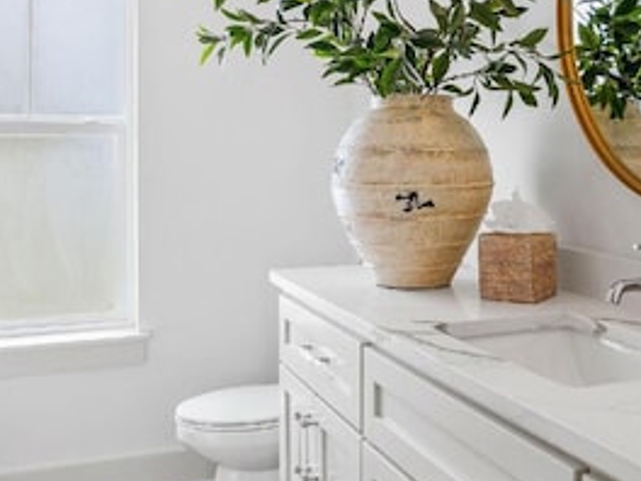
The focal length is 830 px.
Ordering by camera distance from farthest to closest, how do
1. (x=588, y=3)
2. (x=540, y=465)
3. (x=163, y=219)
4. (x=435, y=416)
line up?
(x=163, y=219) → (x=588, y=3) → (x=435, y=416) → (x=540, y=465)

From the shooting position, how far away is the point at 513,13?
66.3 inches

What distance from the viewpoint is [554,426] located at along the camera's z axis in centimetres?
98

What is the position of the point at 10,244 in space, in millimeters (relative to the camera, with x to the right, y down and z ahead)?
(-1051, 4, 2928)

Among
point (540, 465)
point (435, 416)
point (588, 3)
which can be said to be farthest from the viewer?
point (588, 3)

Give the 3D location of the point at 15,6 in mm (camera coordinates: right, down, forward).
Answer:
(-1030, -801, 2839)

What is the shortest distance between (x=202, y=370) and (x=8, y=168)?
0.98 meters

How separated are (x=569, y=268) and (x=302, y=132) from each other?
149 cm

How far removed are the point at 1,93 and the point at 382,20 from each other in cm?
164

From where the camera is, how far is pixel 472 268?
7.48 ft

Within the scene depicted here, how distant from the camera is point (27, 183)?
293 centimetres

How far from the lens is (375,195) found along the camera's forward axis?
1.81 meters

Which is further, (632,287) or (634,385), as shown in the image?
(632,287)

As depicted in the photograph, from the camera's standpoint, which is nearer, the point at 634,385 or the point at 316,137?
the point at 634,385

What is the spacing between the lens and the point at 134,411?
302 centimetres

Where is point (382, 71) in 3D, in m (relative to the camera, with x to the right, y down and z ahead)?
(0.13, -0.36, 1.75)

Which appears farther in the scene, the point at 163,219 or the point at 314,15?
the point at 163,219

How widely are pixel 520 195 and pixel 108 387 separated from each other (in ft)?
5.40

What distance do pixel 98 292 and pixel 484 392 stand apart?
2148 mm

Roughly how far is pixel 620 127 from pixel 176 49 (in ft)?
5.79

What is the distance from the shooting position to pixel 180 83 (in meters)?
2.97

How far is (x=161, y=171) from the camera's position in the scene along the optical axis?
9.79 ft

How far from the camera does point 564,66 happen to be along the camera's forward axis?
1.82 metres
